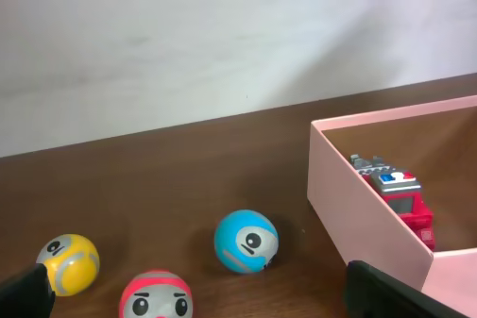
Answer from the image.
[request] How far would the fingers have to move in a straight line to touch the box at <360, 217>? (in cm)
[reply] 20.2 cm from the fingertips.
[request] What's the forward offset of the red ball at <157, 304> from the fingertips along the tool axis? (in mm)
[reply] I'd say 84 mm.
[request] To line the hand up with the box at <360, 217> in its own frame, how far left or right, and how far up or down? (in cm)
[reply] Move the gripper 13.1 cm right and 7.1 cm down.
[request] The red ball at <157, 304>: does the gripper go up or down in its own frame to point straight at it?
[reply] The gripper should go down.
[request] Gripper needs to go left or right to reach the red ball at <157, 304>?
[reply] Left, as far as I can tell.
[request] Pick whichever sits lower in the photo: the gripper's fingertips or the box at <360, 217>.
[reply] The gripper's fingertips are lower in the photo.
